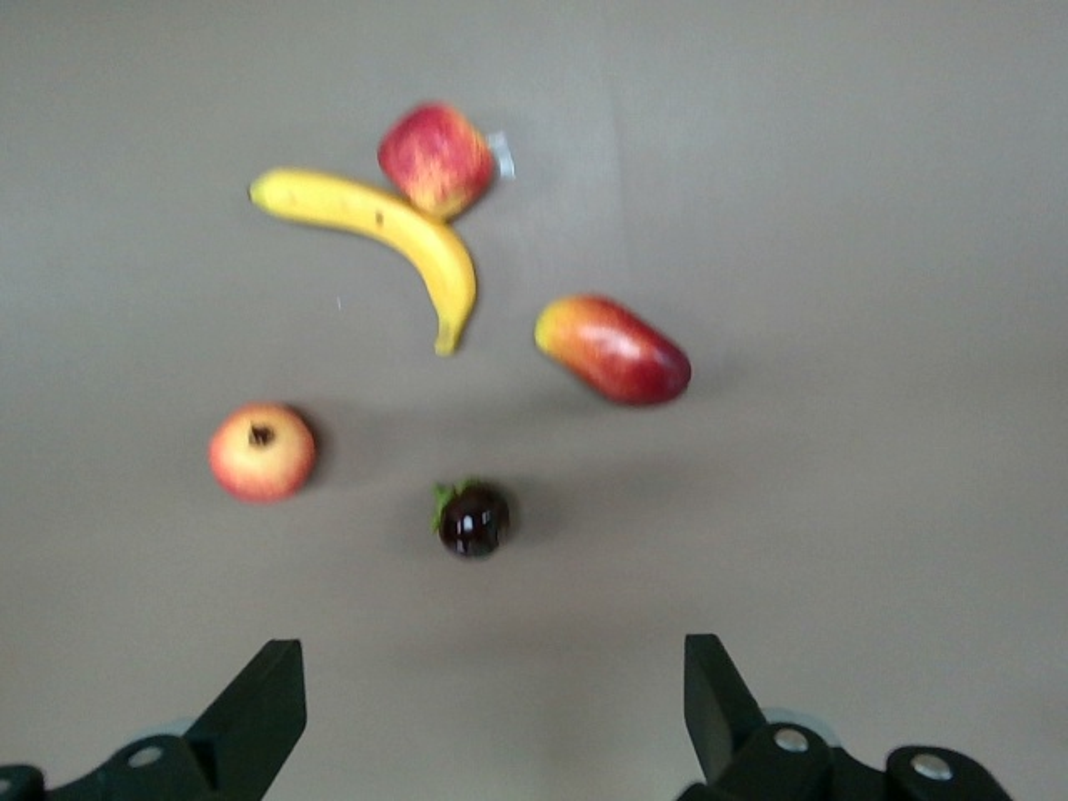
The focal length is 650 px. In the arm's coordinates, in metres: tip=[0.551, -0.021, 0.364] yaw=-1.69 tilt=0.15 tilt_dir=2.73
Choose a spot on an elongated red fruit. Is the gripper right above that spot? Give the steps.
Elongated red fruit: at (616, 349)
Going straight down, the gripper lands at: (545, 380)
Offset right in the picture ≈ 0.054 m
Offset up in the picture ≈ 0.032 m
Picture right, in the arm's axes = (cos(yaw), sin(yaw)) = (cos(-1.69), sin(-1.69)) = (-0.119, -0.993)
Picture up, in the arm's axes = (-sin(yaw), cos(yaw)) = (0.993, -0.119)
Move = offset right × picture right + offset up × picture up = 0.054 × (-0.119, -0.993) + 0.032 × (0.993, -0.119) = (0.025, -0.057) m
Goal = tip + move = (0.551, -0.021) + (0.025, -0.057) = (0.576, -0.078) m
Distance to move = √(0.025² + (-0.057)²) = 0.062 m
Lined up (within 0.02 m)? 0.062 ≥ 0.02, so no
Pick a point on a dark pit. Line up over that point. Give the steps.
Dark pit: at (262, 434)
Going straight down, the gripper lands at: (545, 380)
Offset right in the picture ≈ -0.208 m
Offset up in the picture ≈ -0.027 m
Picture right, in the arm's axes = (cos(yaw), sin(yaw)) = (cos(-1.69), sin(-1.69)) = (-0.119, -0.993)
Picture up, in the arm's axes = (-sin(yaw), cos(yaw)) = (0.993, -0.119)
Move = offset right × picture right + offset up × picture up = -0.208 × (-0.119, -0.993) + (-0.027) × (0.993, -0.119) = (-0.002, 0.210) m
Goal = tip + move = (0.551, -0.021) + (-0.002, 0.210) = (0.549, 0.189) m
Distance to move = √((-0.002)² + 0.210²) = 0.210 m
Already lined up (within 0.02 m)? 0.210 ≥ 0.02, so no
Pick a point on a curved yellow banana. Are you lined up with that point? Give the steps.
Curved yellow banana: at (387, 229)
Going straight down, the gripper lands at: (545, 380)
Offset right in the picture ≈ -0.111 m
Offset up in the picture ≈ 0.120 m
Picture right, in the arm's axes = (cos(yaw), sin(yaw)) = (cos(-1.69), sin(-1.69)) = (-0.119, -0.993)
Picture up, in the arm's axes = (-sin(yaw), cos(yaw)) = (0.993, -0.119)
Move = offset right × picture right + offset up × picture up = -0.111 × (-0.119, -0.993) + 0.120 × (0.993, -0.119) = (0.132, 0.096) m
Goal = tip + move = (0.551, -0.021) + (0.132, 0.096) = (0.683, 0.075) m
Distance to move = √(0.132² + 0.096²) = 0.163 m
Lined up (within 0.02 m)? 0.163 ≥ 0.02, so no
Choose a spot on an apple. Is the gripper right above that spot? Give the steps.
Apple: at (441, 159)
Going straight down, the gripper lands at: (545, 380)
Offset right in the picture ≈ -0.065 m
Offset up in the picture ≈ 0.163 m
Picture right, in the arm's axes = (cos(yaw), sin(yaw)) = (cos(-1.69), sin(-1.69)) = (-0.119, -0.993)
Picture up, in the arm's axes = (-sin(yaw), cos(yaw)) = (0.993, -0.119)
Move = offset right × picture right + offset up × picture up = -0.065 × (-0.119, -0.993) + 0.163 × (0.993, -0.119) = (0.170, 0.045) m
Goal = tip + move = (0.551, -0.021) + (0.170, 0.045) = (0.721, 0.024) m
Distance to move = √(0.170² + 0.045²) = 0.176 m
Lined up (within 0.02 m)? 0.176 ≥ 0.02, so no
